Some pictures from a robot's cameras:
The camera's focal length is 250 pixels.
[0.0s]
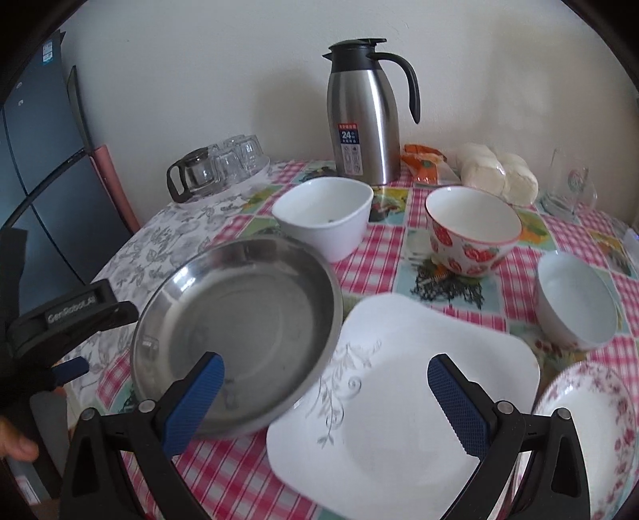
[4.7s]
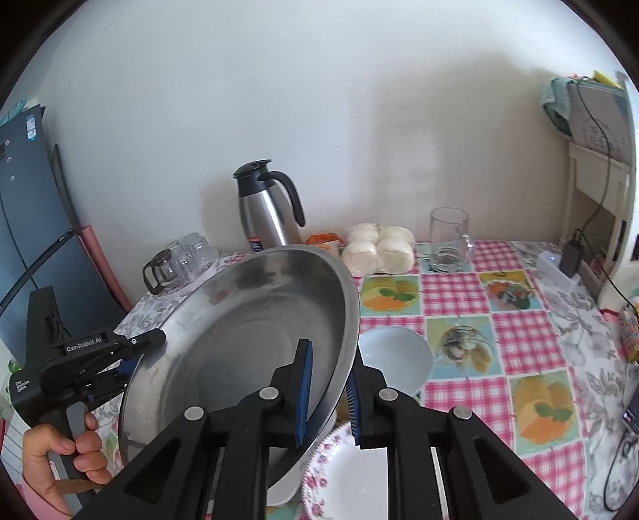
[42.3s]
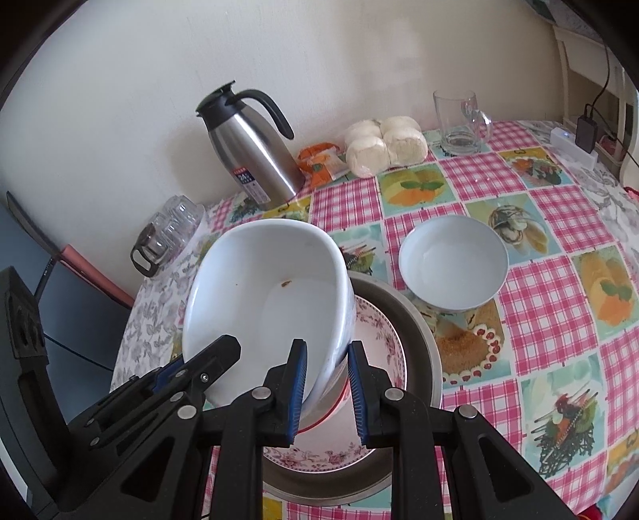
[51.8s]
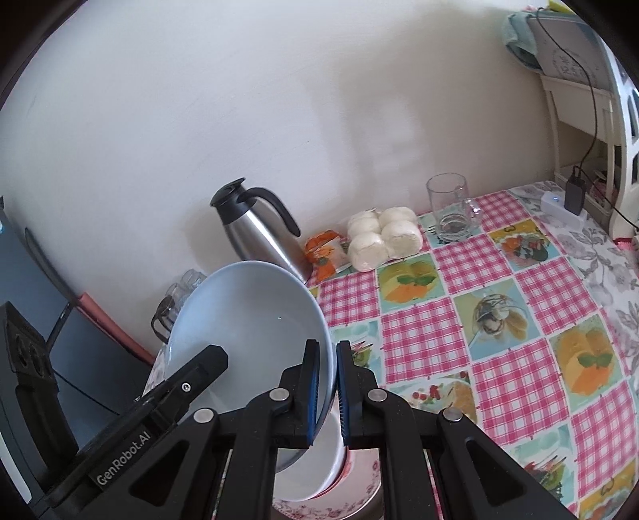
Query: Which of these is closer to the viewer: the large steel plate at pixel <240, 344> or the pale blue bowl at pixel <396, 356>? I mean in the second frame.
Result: large steel plate
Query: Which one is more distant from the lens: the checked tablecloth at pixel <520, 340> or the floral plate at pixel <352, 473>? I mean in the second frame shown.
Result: checked tablecloth
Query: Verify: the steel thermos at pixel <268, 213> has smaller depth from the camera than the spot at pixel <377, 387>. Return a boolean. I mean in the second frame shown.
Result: False
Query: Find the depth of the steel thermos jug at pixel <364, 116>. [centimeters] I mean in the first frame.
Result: 33.0
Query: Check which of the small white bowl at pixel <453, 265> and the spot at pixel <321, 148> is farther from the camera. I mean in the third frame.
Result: spot at pixel <321, 148>
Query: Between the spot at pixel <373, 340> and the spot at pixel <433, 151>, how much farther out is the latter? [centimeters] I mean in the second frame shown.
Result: 14.5
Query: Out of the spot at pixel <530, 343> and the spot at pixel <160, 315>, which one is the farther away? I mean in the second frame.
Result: spot at pixel <160, 315>
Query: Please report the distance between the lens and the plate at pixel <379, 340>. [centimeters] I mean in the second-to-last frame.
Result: 22.1
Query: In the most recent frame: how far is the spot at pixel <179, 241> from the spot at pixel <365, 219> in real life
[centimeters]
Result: 60.1
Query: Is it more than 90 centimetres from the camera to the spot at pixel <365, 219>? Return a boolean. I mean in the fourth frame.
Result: False
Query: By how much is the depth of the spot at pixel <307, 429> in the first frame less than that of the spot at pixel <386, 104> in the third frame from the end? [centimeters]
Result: 28.8
